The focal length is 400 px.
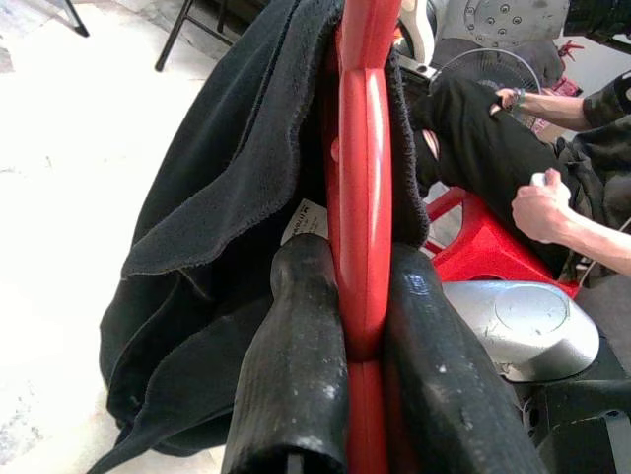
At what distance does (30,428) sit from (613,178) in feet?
3.87

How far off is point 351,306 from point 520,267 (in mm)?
877

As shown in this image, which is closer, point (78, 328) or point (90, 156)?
point (78, 328)

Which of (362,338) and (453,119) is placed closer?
(362,338)

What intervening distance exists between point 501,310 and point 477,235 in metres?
0.56

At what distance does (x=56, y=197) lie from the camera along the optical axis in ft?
3.02

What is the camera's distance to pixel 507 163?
825 millimetres

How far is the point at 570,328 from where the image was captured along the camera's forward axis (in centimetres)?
30.5

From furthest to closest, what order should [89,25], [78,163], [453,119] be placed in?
[89,25]
[78,163]
[453,119]

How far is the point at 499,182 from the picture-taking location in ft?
2.76

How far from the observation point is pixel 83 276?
84.9 cm

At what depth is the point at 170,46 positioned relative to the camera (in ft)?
4.41

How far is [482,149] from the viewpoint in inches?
33.28

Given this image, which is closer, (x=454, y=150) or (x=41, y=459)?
(x=41, y=459)

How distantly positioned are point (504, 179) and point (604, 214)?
8.09 inches

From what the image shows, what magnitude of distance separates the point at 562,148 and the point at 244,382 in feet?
3.30

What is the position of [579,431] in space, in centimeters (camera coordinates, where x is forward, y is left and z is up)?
(27.1, -17.7, -13.1)

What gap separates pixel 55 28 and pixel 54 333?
0.99 meters

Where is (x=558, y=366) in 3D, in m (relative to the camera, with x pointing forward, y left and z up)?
(0.306, -0.184, -0.099)

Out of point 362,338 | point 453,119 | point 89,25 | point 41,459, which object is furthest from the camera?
point 89,25

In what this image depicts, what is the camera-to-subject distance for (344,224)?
67 millimetres

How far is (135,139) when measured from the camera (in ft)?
3.67

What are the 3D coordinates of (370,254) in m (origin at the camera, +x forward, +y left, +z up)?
(0.066, -0.008, -0.003)
